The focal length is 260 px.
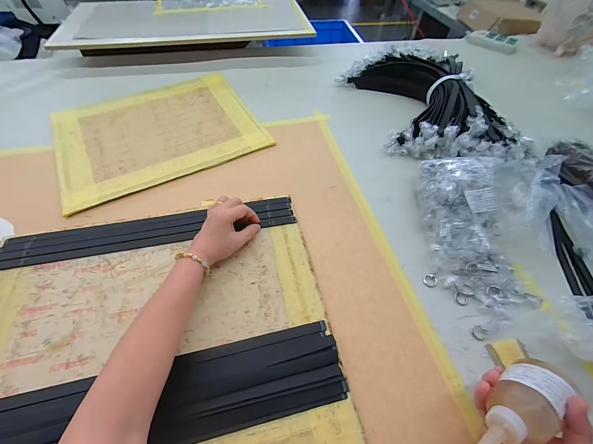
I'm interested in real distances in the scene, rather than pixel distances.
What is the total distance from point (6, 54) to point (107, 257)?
3.178ft

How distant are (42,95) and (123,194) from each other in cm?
57.3

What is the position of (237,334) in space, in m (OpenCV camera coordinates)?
(-0.087, 0.166, 0.379)

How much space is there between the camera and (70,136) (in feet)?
2.078

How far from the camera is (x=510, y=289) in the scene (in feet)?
1.427

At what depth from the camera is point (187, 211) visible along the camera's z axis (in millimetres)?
513

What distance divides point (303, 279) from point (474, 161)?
1.320 feet

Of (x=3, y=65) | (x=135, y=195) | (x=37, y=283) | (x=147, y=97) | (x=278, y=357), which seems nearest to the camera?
(x=278, y=357)

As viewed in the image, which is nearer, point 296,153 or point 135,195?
point 135,195

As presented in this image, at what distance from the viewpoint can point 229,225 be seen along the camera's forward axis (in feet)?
1.415

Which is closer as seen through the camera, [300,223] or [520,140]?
[300,223]

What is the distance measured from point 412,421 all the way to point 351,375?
0.089 m

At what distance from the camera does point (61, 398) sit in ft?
1.073

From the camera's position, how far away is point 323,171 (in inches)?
23.93

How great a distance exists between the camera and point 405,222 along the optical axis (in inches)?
20.38

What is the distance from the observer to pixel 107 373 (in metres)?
0.259

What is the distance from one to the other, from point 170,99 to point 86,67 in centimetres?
37.5

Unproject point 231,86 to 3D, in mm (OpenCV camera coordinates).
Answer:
(-202, -420, 797)

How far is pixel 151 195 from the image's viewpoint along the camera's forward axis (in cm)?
53.8

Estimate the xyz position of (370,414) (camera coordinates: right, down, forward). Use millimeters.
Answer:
(97, 250, 334)

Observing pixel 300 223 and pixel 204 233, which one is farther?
pixel 300 223

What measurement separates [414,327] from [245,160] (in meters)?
0.486

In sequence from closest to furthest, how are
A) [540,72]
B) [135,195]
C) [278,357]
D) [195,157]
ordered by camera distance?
[278,357]
[135,195]
[195,157]
[540,72]
